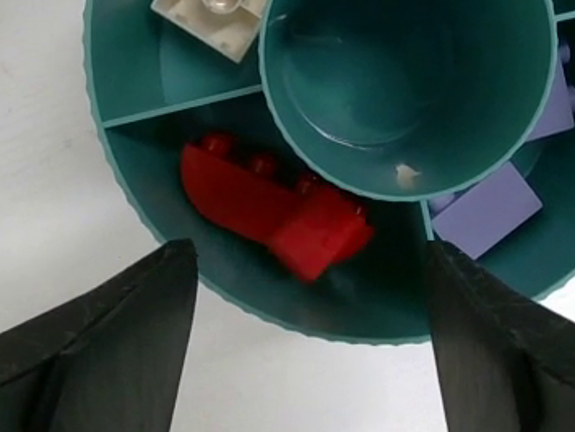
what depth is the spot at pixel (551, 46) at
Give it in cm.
12.5 cm

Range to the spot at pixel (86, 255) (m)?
0.263 m

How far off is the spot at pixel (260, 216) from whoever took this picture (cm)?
19.2 cm

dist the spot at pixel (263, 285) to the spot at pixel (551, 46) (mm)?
97 mm

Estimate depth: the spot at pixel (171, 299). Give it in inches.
5.2 in

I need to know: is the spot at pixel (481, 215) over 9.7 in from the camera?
no

